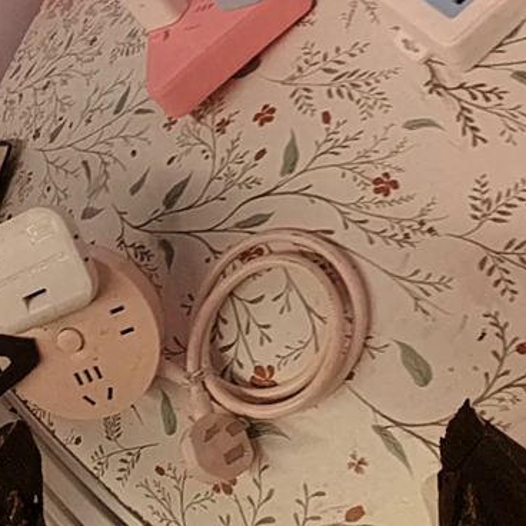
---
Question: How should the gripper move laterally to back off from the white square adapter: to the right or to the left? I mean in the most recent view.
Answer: Right.

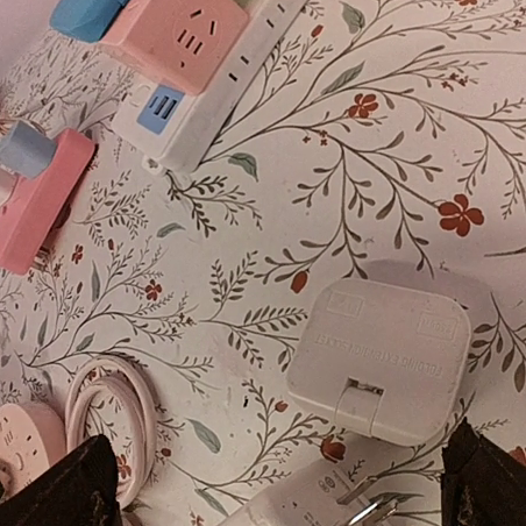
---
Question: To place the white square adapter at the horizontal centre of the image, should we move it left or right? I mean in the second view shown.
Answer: Left.

